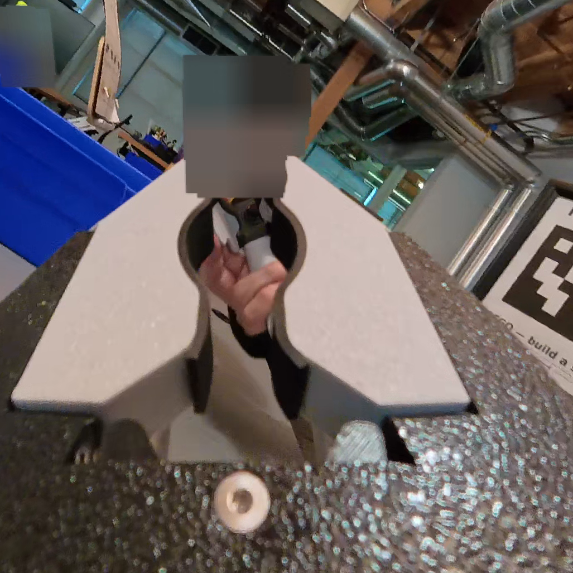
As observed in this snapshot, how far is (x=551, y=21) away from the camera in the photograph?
3344mm

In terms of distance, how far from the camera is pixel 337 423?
0.076m

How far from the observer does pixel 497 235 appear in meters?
3.966

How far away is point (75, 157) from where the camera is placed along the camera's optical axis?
34.1cm

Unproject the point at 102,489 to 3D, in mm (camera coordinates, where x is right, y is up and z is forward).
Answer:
(-21, -22, 55)

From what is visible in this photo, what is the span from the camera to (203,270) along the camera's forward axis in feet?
1.131

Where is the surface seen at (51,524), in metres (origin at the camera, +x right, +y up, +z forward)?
(-0.026, -0.025, 0.052)

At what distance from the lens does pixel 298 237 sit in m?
0.098

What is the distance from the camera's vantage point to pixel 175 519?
0.054 metres

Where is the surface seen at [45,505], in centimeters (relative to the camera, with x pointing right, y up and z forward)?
(-2.7, -2.3, 5.4)

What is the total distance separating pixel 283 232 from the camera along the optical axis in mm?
106

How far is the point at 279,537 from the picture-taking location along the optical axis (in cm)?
5.4
